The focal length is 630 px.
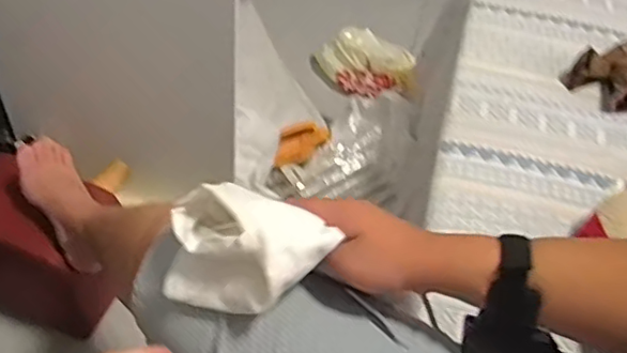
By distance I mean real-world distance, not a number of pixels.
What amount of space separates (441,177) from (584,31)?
1.584 feet

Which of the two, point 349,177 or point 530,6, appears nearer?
point 530,6

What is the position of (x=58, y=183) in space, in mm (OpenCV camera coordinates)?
(-383, 10, 932)

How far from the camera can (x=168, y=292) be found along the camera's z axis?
1.739 ft

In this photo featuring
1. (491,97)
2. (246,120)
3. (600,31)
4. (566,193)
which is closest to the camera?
(566,193)

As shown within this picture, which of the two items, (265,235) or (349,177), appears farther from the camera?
(349,177)

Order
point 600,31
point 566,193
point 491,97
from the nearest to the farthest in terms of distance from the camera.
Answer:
point 566,193
point 491,97
point 600,31

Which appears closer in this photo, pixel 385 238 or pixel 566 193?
pixel 385 238

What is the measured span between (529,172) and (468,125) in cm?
10.9

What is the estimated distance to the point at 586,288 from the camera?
0.47 m

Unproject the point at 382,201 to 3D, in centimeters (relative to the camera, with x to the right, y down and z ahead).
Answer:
(14.7, 5.2, 136.0)

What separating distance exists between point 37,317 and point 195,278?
2.562 feet

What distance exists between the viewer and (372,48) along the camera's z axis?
1.66m

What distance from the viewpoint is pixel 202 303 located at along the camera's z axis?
528mm

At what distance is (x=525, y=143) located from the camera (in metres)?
0.91

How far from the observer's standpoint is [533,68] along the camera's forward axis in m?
1.03

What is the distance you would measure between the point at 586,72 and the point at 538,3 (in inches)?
9.32

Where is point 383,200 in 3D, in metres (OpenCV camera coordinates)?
(0.148, 0.050, 1.353)

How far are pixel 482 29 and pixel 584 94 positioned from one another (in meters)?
0.20

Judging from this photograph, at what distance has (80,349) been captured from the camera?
1.13m

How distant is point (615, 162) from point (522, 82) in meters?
0.19

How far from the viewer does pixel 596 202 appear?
854 mm

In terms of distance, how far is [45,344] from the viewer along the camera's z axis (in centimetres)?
113.8
